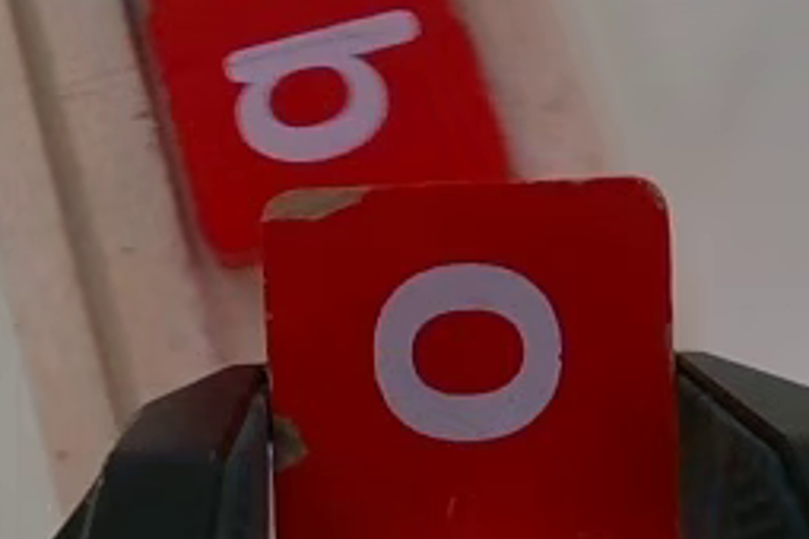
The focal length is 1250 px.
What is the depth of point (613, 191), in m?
0.098
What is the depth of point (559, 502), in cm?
9.7
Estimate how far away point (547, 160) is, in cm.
12.9
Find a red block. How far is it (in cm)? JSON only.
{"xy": [471, 337], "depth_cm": 9.6}
